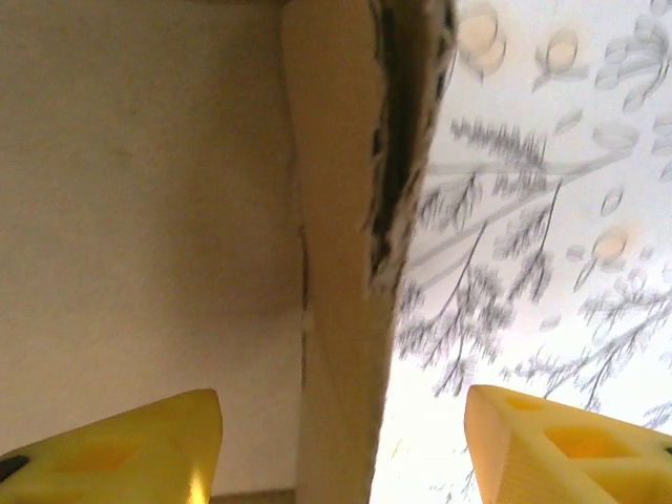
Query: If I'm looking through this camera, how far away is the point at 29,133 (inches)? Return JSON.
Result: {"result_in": 3.6}
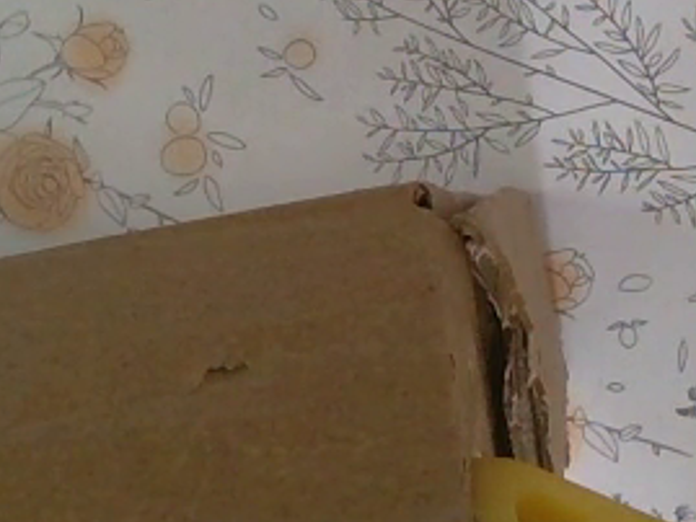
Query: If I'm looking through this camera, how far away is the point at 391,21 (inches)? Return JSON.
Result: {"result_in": 10.5}
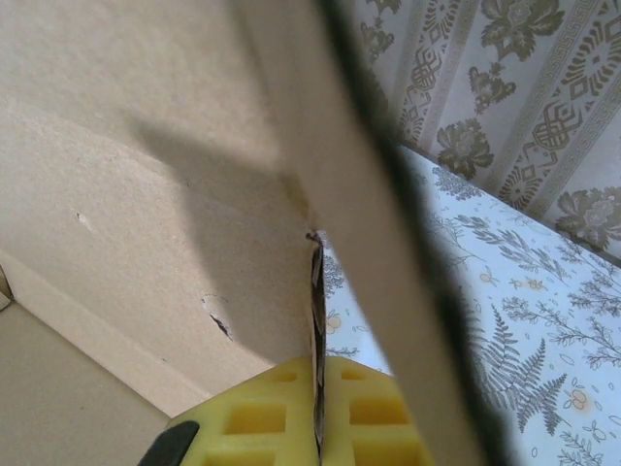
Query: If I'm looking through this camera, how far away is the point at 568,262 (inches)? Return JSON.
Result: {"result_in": 13.5}
